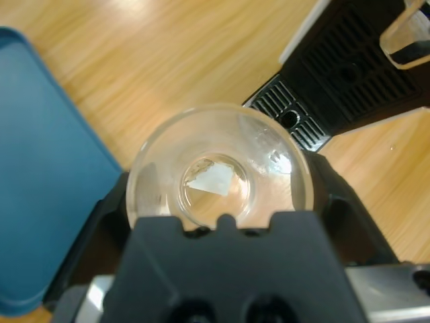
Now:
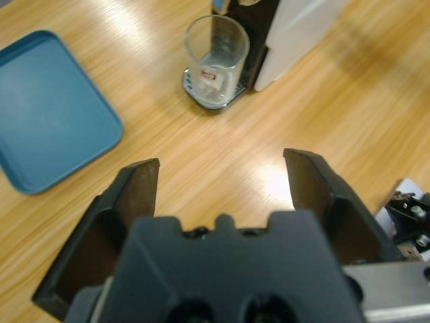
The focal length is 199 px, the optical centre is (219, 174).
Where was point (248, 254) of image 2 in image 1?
on the gripper
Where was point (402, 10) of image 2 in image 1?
out of view
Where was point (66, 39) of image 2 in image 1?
[38, 42]
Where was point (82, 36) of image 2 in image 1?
[63, 37]
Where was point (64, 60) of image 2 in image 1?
[38, 82]
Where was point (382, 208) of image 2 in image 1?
out of view
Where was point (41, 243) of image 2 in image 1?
out of view
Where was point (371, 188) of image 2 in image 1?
out of view
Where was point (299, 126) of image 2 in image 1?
[387, 185]
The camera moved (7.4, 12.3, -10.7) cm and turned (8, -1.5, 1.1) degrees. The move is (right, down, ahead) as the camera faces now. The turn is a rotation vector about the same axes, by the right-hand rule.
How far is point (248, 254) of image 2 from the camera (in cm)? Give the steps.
Match in image 1: it moves with the camera, so can't triangulate
Depth ~ 4.8 cm
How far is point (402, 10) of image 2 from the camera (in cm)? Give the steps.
Match in image 1: out of view, so can't triangulate
Depth ~ 41.5 cm
